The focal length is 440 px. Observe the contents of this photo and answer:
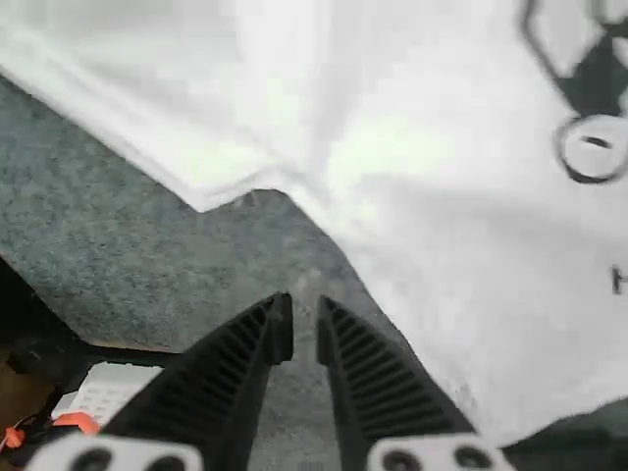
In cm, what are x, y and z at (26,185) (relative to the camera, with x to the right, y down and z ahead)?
(-13.4, -2.3, 20.0)

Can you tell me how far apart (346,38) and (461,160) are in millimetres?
66

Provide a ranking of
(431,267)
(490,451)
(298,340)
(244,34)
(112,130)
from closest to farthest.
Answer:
(490,451), (244,34), (112,130), (431,267), (298,340)

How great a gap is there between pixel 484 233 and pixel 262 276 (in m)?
0.106

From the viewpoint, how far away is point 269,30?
162mm

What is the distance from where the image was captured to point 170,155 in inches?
7.40

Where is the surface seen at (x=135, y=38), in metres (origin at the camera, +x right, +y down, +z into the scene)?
(-0.070, -0.074, 0.166)

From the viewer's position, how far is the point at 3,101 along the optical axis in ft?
0.593

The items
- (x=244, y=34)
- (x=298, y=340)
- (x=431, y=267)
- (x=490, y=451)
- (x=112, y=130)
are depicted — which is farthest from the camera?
(x=298, y=340)

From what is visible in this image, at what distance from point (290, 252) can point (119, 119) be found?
92 mm

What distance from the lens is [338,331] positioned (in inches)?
4.56

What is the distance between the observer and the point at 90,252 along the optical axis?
8.51 inches

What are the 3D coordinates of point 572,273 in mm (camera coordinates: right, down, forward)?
(115, 17, 206)

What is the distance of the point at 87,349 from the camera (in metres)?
0.249

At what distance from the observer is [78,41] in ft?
0.551

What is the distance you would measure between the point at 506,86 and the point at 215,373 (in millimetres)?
145

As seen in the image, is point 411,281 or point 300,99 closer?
point 300,99

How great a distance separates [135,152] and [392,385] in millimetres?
149

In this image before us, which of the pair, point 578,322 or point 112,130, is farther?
point 578,322

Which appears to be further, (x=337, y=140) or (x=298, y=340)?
(x=298, y=340)

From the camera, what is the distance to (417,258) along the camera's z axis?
20.6 centimetres

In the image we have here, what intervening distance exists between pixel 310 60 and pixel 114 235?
0.403 ft

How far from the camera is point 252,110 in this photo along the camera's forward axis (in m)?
0.177
